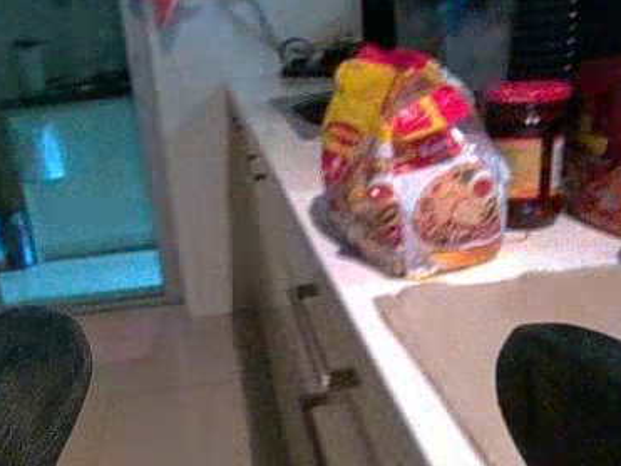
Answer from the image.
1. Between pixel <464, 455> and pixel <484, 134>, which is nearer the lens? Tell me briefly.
Closer: pixel <464, 455>
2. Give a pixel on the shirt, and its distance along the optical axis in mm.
I don't see the shirt anywhere in the frame.
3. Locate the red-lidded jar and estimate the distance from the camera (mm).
<526, 143>, 540 mm
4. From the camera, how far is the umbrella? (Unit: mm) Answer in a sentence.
I don't see the umbrella anywhere in the frame.
